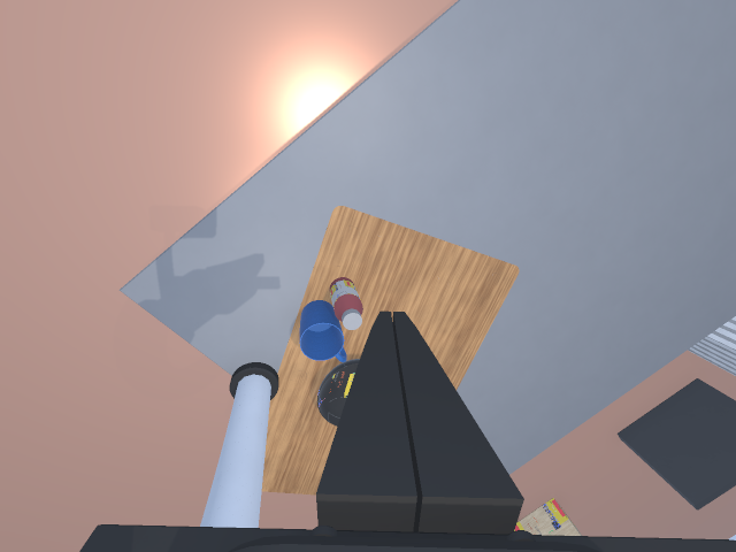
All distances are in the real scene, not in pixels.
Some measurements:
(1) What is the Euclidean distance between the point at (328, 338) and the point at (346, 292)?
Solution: 115 mm
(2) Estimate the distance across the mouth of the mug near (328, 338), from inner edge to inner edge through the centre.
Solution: 69 mm
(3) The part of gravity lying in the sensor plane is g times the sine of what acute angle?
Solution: 25 degrees
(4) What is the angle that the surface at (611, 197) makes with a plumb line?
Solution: 90 degrees
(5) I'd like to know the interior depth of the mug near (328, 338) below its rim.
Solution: 87 mm
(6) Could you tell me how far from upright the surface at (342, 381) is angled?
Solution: 89 degrees
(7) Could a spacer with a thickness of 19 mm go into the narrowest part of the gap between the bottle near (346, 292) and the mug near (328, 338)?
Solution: Nope
